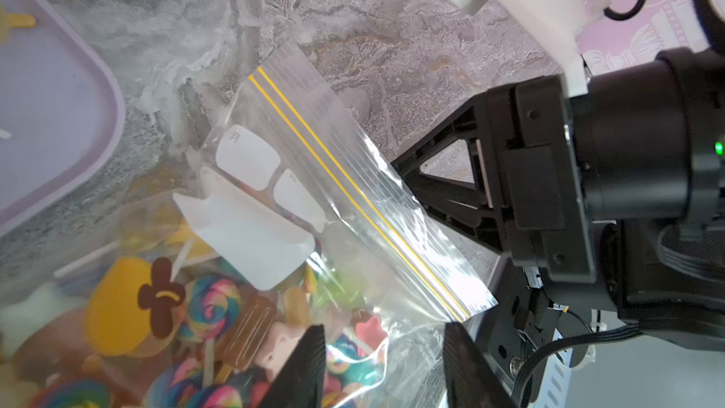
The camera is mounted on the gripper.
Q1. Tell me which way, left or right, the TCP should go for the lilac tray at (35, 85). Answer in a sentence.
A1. In this image, the lilac tray sits on the gripper's left.

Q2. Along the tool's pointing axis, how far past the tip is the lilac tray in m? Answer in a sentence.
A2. Along the gripper's pointing direction, the lilac tray lies ahead of the fingertips by 0.064 metres.

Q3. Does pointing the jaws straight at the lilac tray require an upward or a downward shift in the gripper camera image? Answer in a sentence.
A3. The gripper, to aim squarely at the lilac tray, must move in the image up.

